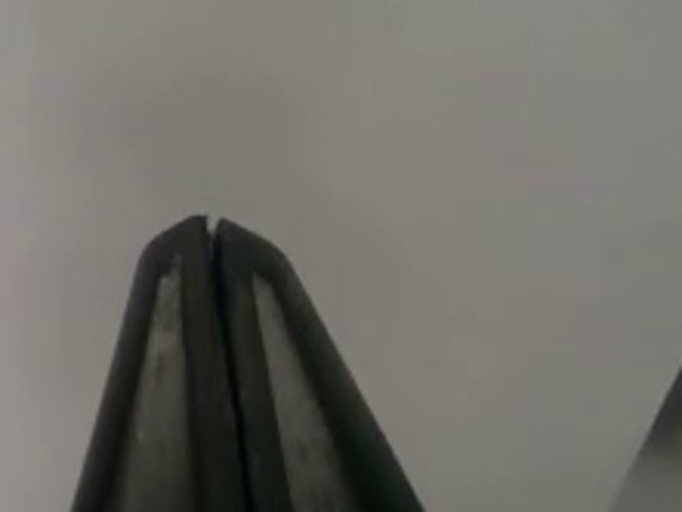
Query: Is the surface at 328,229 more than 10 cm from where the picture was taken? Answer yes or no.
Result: yes
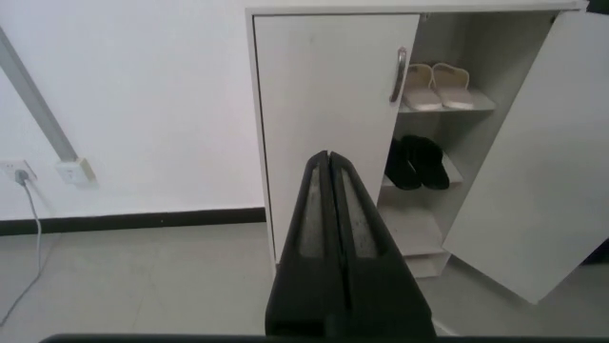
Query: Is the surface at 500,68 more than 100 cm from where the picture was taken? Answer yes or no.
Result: no
